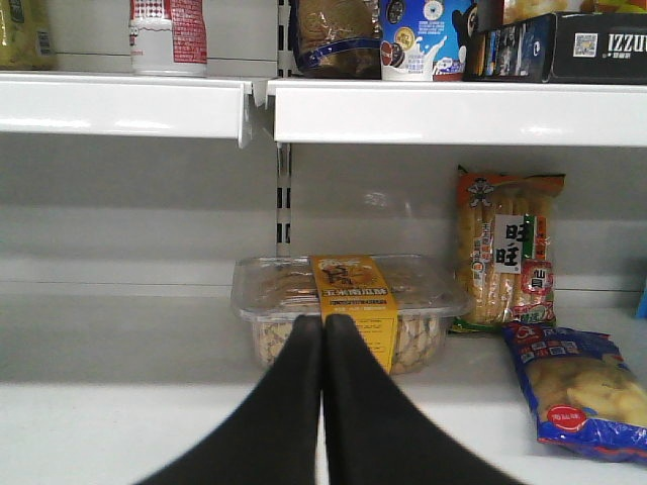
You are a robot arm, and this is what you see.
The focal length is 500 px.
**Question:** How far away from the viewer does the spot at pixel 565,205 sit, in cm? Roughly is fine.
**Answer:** 66 cm.

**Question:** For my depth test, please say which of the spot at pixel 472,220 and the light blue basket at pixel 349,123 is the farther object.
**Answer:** The camera can't see the light blue basket from here.

